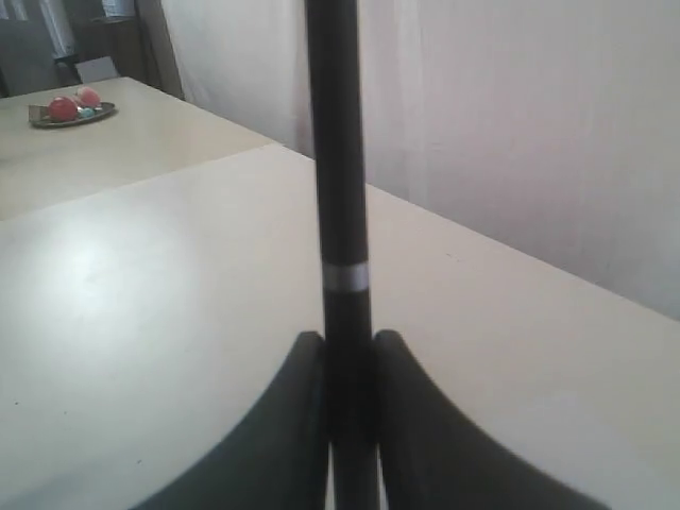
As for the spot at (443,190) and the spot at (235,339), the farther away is the spot at (443,190).
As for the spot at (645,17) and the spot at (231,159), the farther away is the spot at (231,159).
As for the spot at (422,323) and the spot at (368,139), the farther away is the spot at (368,139).
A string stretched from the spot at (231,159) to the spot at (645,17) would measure 0.867 metres.
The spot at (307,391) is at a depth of 0.091 metres.
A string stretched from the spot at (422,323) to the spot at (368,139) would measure 0.611 metres.
